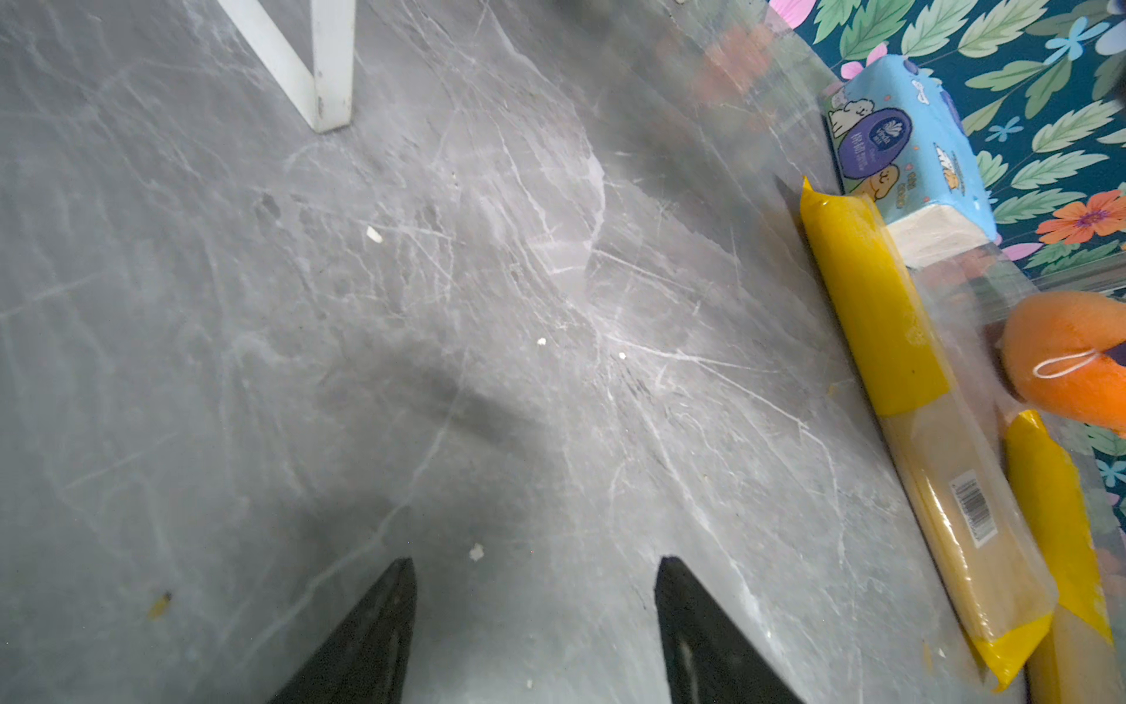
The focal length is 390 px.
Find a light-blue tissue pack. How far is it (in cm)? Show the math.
Pixel: (901, 145)
Edge pixels: (870, 65), (940, 258)
Span in the image = √((940 - 870)² + (258 - 65)²) = 205 px
Real span ≈ 15.9 cm
Depth = focal length · real span / span in the image = 390 · 15.9 / 205 = 30.2 cm
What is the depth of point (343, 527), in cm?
10.9
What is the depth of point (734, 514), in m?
0.179
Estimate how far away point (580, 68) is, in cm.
21.3
